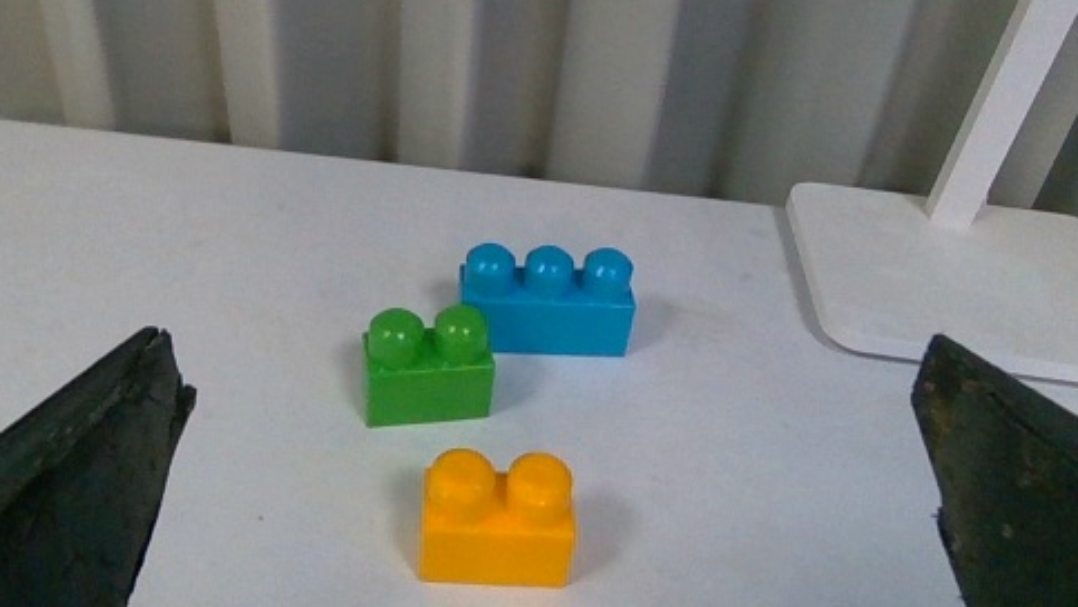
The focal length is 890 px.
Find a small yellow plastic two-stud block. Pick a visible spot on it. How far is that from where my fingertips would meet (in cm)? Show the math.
Where the fingertips would meet: pixel (531, 383), depth ≈ 10.2 cm
Small yellow plastic two-stud block: pixel (492, 527), depth ≈ 36.2 cm
Ahead = object depth - fingertip depth = 36.2 - 10.2 = 26.0 cm
Right of the fingertips ≈ 0.7 cm
Down from the fingertips ≈ 11.4 cm
Straight-line distance = √(ahead² + right² + down²) = √(26.0² + 0.7² + 11.4²) = 28.4 cm
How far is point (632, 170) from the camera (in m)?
0.691
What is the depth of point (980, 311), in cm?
54.2
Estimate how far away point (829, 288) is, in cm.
54.8
